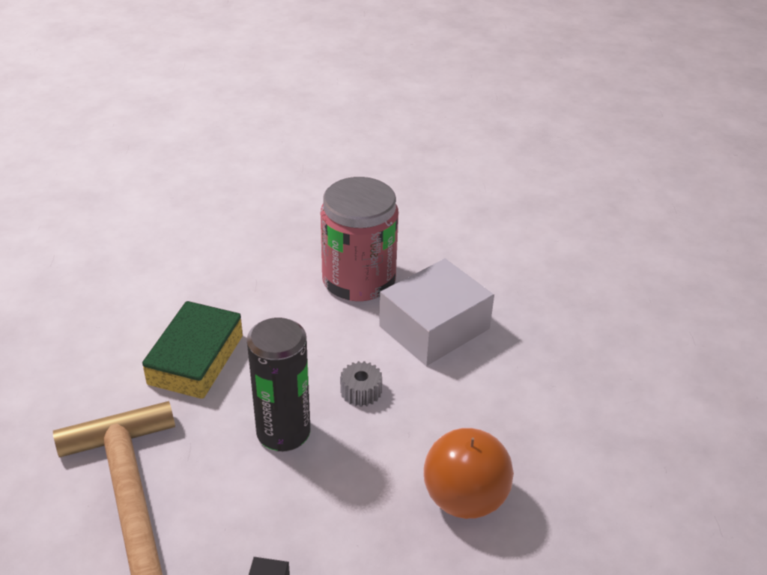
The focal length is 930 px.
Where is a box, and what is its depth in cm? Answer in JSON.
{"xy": [435, 311], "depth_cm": 97.2}
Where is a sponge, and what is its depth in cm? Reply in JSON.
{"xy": [193, 350], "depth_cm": 94.6}
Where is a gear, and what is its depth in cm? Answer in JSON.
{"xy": [361, 383], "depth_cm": 93.1}
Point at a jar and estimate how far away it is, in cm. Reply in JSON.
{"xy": [359, 238], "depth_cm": 99.1}
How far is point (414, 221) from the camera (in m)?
1.176
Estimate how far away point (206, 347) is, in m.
0.949
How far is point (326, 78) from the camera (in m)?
1.451
